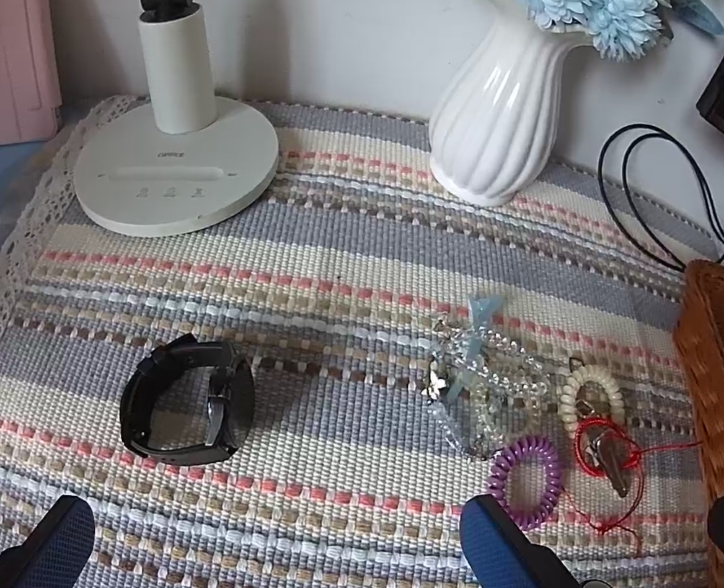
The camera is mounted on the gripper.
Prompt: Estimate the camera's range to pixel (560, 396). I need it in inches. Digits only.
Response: 10

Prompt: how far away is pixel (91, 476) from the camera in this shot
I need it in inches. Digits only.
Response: 7

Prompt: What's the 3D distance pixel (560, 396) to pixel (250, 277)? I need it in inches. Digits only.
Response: 8

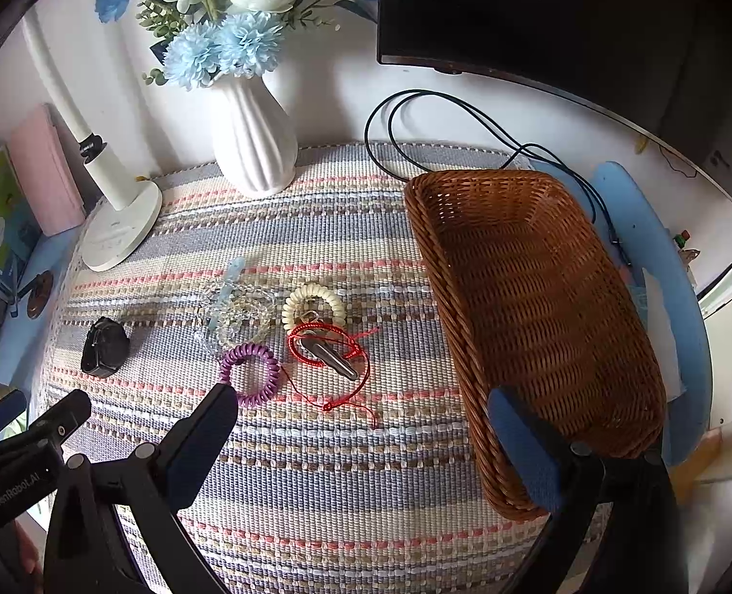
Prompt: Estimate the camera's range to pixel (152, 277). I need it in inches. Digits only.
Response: 11

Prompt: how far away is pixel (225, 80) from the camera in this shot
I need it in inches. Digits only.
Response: 7

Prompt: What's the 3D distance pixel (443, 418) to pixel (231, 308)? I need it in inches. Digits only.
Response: 8

